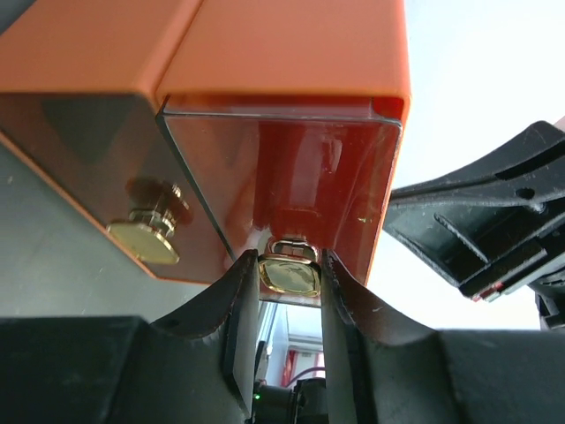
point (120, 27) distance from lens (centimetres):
11.2
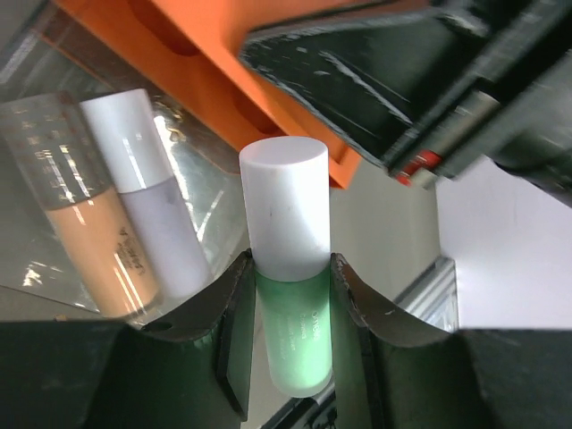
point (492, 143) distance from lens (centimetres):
13.5
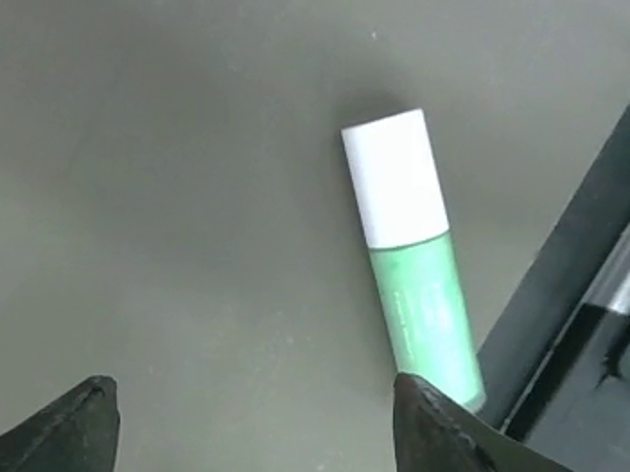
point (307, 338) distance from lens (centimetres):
28.5
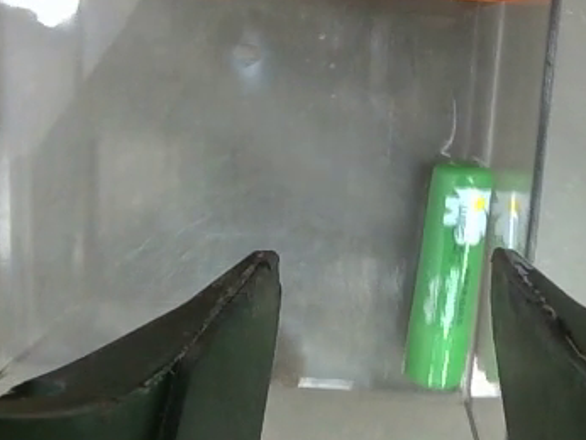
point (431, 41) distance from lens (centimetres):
20.3
